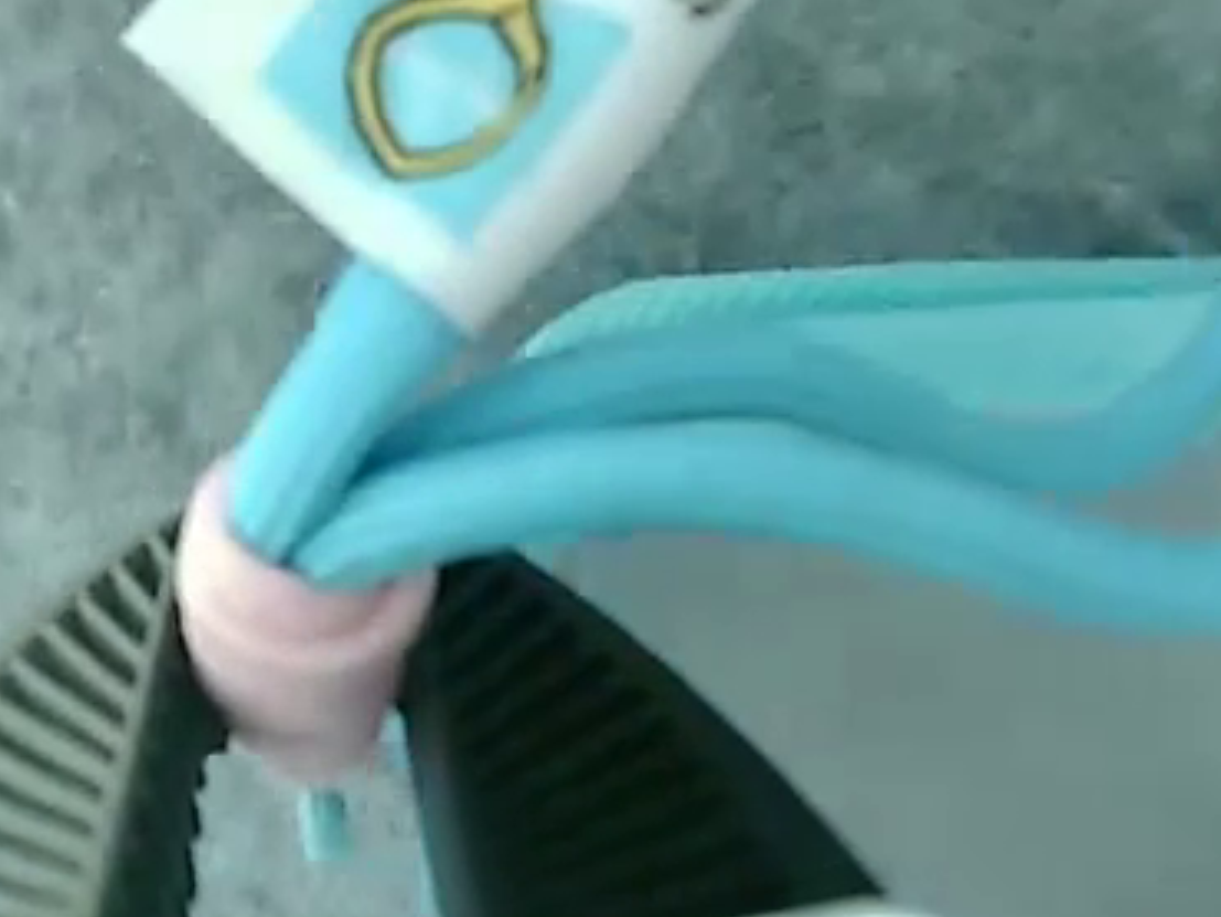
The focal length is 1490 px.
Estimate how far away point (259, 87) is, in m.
0.082
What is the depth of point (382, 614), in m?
0.105
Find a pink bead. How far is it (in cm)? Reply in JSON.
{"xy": [299, 663], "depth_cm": 10.3}
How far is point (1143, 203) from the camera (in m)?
0.150
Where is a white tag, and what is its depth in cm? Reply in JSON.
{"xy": [461, 8], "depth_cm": 8.0}
